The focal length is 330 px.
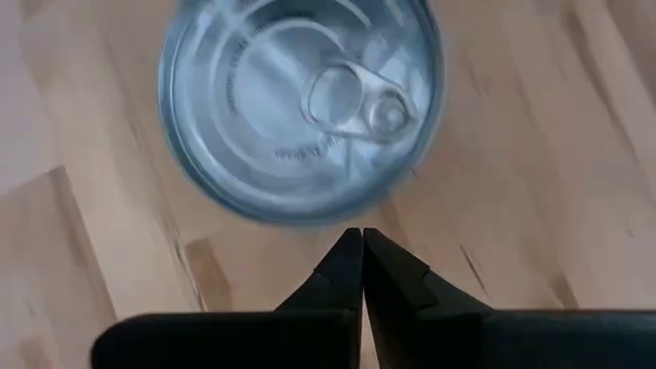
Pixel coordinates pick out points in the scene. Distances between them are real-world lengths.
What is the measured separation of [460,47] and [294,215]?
0.281 feet

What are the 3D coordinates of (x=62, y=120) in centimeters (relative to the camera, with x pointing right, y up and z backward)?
(-12.6, 3.0, -15.2)

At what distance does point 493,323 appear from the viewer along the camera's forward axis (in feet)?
0.116

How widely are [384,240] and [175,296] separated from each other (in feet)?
0.330

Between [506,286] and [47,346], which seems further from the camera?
[47,346]

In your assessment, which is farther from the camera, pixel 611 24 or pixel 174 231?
pixel 174 231

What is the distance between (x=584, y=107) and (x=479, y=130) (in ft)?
0.113

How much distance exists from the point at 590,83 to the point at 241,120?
0.123 metres

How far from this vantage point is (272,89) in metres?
0.125

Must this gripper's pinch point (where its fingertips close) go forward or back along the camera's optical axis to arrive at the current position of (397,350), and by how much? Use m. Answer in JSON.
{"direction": "back", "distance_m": 0.041}

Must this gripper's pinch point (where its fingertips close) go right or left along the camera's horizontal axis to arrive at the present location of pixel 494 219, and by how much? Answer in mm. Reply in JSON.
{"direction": "right", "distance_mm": 46}

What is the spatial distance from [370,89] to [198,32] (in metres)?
0.067

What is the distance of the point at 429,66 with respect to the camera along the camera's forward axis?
0.386 feet

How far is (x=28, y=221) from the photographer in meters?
0.157

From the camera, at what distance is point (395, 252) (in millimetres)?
85

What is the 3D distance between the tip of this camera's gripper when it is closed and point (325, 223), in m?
0.023

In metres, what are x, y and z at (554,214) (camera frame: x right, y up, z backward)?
(0.075, -0.010, -0.113)

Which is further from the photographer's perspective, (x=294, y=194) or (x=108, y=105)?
(x=108, y=105)

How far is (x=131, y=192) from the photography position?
14.6cm

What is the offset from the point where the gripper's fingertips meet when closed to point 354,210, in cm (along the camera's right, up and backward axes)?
(-0.3, 0.9, -1.5)

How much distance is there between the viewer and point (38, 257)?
15.6cm

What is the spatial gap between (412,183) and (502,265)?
0.139ft

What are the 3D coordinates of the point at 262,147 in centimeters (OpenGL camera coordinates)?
(-2.7, 1.4, -12.6)

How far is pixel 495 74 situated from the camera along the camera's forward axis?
0.116m

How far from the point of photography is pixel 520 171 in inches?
4.53
